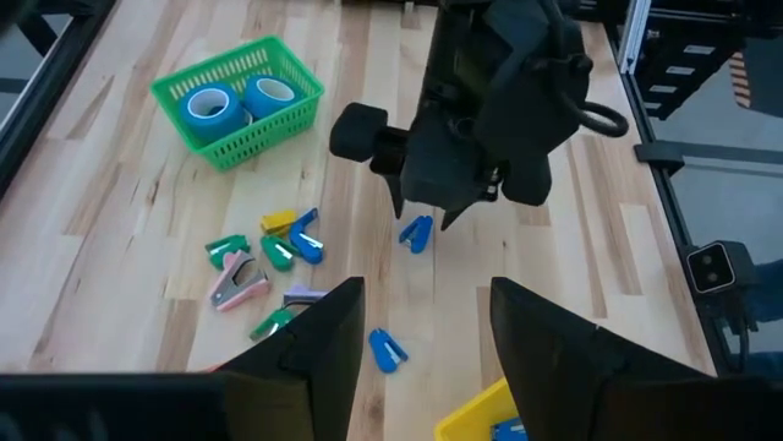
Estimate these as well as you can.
in-plane offset from the tool axis to the green slotted basket at pixel (x=279, y=125): 13.6cm to the left / 0.9cm up.
